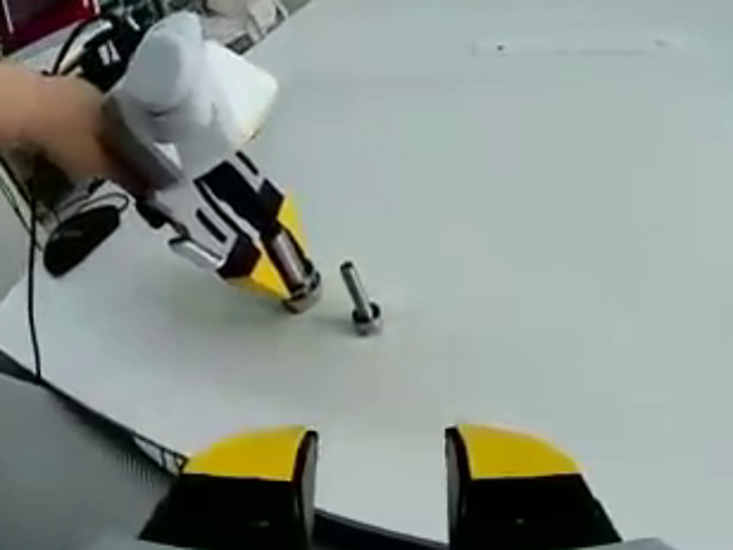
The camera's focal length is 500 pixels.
point <503, 8> depth (from camera):
28.5in.
measured distance point <608, 441> to point <305, 210>:
12.9in.
far object point <365, 303> vs point <51, 272>:
Point <51, 272>.
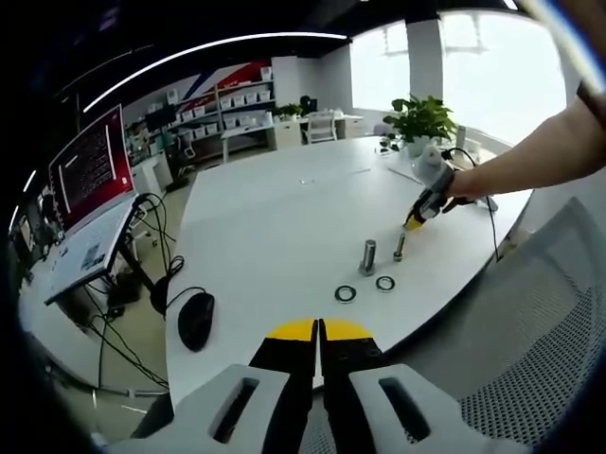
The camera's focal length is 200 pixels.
point <272, 397> depth (from camera):
1.7in.
measured distance point <272, 397> to point <166, 200>:
156.4in.
far object point <166, 200> vs point <460, 235>:
Point <166, 200>.
